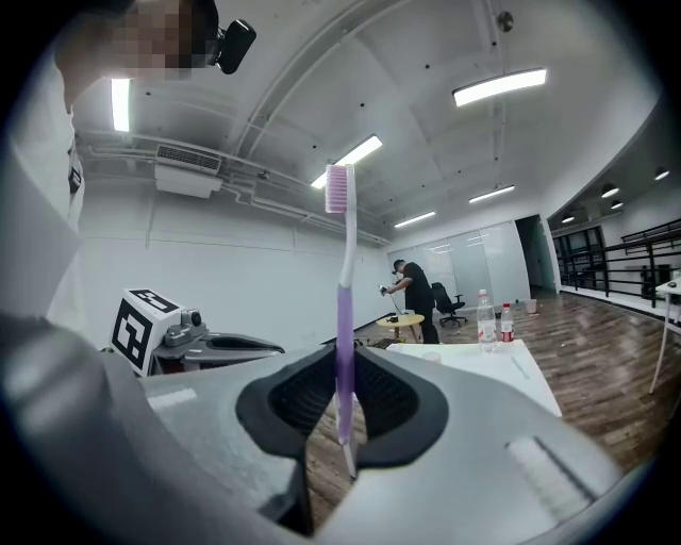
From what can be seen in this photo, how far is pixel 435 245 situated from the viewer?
485.6 cm

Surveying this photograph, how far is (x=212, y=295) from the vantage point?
6.456ft

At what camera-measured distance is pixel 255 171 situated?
2222 mm

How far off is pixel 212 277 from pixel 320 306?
7.128 feet

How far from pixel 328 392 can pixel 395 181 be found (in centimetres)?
450.2

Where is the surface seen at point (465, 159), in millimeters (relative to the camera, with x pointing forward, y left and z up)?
(2867, -2885, 2657)

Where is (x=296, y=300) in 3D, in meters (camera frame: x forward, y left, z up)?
(3.032, 0.988, -0.633)

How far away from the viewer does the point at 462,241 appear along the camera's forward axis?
429.8 centimetres

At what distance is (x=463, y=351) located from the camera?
647mm

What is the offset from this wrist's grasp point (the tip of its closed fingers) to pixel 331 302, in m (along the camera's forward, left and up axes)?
(3.571, 0.342, -0.749)

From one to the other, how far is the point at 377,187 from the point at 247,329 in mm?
4300

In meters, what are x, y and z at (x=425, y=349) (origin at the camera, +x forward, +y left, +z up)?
(0.798, -0.449, -0.462)

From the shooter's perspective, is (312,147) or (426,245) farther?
(426,245)

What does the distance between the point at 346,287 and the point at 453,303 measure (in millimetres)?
4165

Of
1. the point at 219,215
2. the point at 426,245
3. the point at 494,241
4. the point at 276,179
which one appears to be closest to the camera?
the point at 219,215

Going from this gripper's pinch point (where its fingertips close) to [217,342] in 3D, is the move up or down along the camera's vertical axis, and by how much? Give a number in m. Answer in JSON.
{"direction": "down", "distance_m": 0.036}

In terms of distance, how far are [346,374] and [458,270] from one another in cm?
551.2

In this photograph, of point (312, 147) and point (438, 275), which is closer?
point (312, 147)

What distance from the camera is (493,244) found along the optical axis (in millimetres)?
3680

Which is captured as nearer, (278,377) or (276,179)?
(278,377)

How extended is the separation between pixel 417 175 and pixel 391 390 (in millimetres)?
4571

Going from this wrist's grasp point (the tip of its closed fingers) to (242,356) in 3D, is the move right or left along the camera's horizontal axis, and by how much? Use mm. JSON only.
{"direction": "left", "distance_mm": 96}

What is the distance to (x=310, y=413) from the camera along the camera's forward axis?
6.8 cm

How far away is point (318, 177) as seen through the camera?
81.66 inches

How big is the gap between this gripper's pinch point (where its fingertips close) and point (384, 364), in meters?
0.043

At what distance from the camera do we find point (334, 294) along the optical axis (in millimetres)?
3806

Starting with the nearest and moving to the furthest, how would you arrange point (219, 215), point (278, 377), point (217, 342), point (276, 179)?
point (278, 377)
point (217, 342)
point (219, 215)
point (276, 179)
